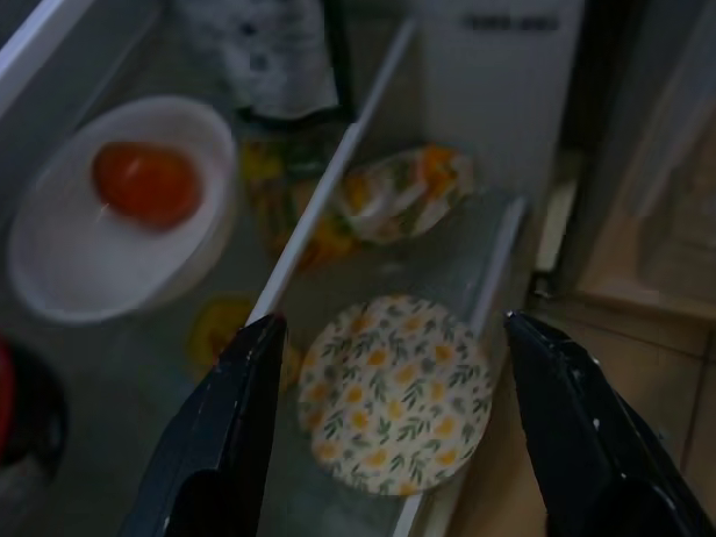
| the yellow-flowered cover at (395, 394) distance from the white shelf rail at (327, 191) | 13.3 centimeters |
| measured depth of the yellow-flowered cover at (395, 394) | 29.2 centimeters |
| distance from camera to point (377, 314) | 31.3 centimeters |
| d(point (510, 322), point (561, 501)) | 3.6 centimeters |
| distance camera to the white shelf rail at (327, 191) | 26.6 centimeters |
| direct distance point (377, 314)–point (552, 158) | 15.7 centimeters |
